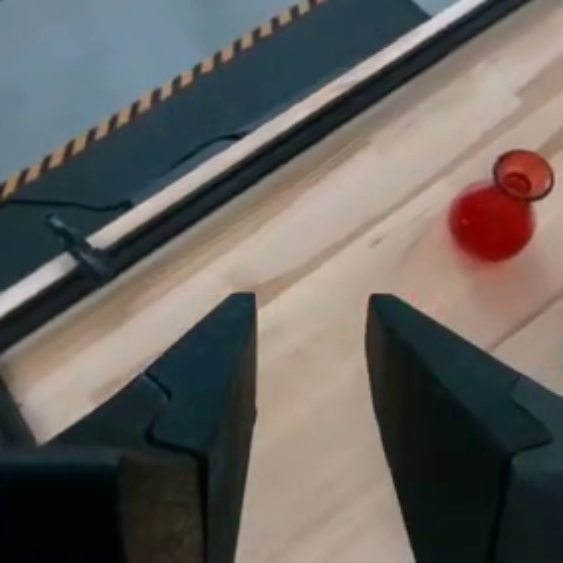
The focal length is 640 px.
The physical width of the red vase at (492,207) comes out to 55 millimetres.
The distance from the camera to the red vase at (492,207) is 490 millimetres.
